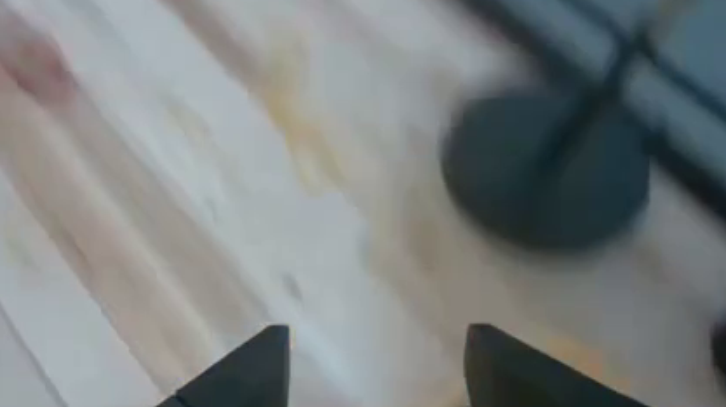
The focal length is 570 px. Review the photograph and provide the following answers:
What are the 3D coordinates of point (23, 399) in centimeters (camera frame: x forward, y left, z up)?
(29.3, 19.0, -10.9)

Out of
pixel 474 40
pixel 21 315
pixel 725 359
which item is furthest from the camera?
pixel 474 40

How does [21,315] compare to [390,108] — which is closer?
[21,315]

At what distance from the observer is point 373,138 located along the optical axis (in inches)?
17.17

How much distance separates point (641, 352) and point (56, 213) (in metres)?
0.400

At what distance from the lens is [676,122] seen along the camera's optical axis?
489 mm

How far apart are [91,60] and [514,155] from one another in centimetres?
32.5

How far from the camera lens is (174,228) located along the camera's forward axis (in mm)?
366

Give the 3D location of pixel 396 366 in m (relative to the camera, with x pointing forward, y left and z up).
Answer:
(0.345, -0.020, -0.102)

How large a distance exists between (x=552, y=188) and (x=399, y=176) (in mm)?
108

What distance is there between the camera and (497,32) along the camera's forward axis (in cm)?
52.4

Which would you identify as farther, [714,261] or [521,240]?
[714,261]

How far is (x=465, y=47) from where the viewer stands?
0.506 m

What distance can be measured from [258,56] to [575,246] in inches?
11.00

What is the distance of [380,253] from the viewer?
0.386 m

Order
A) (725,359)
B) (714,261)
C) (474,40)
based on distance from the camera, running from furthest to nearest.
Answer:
1. (474,40)
2. (714,261)
3. (725,359)

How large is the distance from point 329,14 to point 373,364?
12.04 inches

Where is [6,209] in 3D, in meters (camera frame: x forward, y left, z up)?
(0.349, 0.231, -0.004)

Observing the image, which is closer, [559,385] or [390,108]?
[559,385]

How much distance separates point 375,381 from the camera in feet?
1.108

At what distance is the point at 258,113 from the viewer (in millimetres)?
428

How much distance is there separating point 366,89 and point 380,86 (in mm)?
13

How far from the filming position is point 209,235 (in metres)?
0.368
